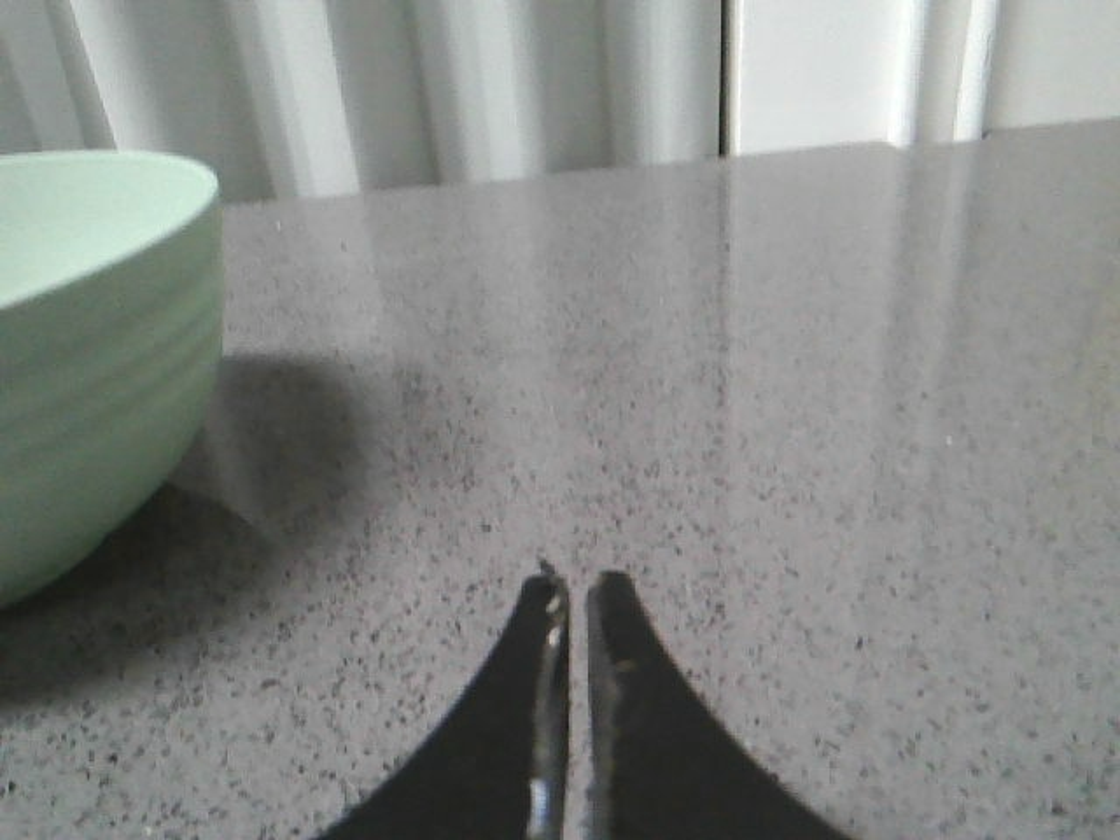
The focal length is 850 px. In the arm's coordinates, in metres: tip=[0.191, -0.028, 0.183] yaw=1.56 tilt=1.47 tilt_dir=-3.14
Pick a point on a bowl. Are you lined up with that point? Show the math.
Bowl: pixel (88, 361)
Where the gripper would land if it went straight down: below the picture
Offset right in the picture ≈ -0.106 m
Offset up in the picture ≈ 0.089 m
Picture right, in the arm's axes = (cos(yaw), sin(yaw)) = (cos(1.56), sin(1.56)) = (0.011, 1.000)
Picture up, in the arm's axes = (-sin(yaw), cos(yaw)) = (-1.000, 0.011)
Move = offset right × picture right + offset up × picture up = -0.106 × (0.011, 1.000) + 0.089 × (-1.000, 0.011) = (-0.090, -0.105) m
New position = tip + move = (0.191, -0.028) + (-0.090, -0.105) = (0.101, -0.133) m
Distance to move = √((-0.090)² + (-0.105)²) = 0.138 m
Lined up (within 0.02 m)? 0.138 ≥ 0.02, so no
